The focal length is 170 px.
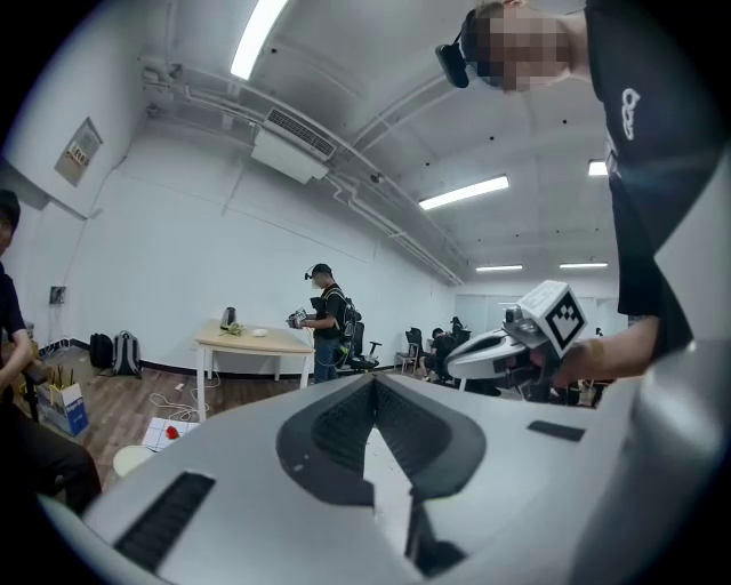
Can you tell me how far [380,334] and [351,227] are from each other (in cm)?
220.1

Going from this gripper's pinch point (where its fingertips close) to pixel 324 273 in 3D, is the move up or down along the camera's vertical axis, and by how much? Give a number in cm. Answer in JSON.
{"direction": "up", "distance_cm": 24.5}

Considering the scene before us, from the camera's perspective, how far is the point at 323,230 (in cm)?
266.7

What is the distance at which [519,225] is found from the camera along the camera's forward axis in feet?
10.340

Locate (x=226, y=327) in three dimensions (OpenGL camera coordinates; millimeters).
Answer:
(-1337, -334, -1345)

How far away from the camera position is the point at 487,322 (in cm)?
463.5

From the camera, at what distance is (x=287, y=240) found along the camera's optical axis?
227.6 cm

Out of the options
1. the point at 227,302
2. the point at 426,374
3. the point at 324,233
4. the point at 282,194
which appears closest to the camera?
the point at 227,302

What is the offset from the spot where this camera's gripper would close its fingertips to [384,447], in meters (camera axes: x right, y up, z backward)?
(0.040, -0.427, -0.316)

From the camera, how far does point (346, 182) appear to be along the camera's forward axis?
2.225 metres

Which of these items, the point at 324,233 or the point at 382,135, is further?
the point at 324,233

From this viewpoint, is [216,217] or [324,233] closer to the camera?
[216,217]

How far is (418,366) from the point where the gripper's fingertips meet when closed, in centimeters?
411.5

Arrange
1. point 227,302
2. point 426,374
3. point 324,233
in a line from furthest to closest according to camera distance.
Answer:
point 426,374 > point 324,233 > point 227,302

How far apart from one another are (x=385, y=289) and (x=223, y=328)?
289.9cm

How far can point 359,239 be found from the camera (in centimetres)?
315.4

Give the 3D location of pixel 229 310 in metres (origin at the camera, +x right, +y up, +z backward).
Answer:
(-1.354, -0.178, -1.407)

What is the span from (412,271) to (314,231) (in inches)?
105.68

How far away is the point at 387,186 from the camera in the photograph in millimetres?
2977

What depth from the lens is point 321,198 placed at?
260.8cm

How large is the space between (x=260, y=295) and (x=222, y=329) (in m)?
0.778

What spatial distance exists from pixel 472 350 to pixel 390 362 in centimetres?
387.2

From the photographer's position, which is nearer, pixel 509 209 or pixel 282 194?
pixel 282 194

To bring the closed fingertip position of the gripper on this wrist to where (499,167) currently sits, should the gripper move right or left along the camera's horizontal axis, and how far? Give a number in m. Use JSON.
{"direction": "right", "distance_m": 2.042}

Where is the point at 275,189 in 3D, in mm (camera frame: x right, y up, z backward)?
(-1337, 1486, -2102)

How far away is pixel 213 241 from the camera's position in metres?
1.623

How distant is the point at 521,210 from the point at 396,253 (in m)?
2.897
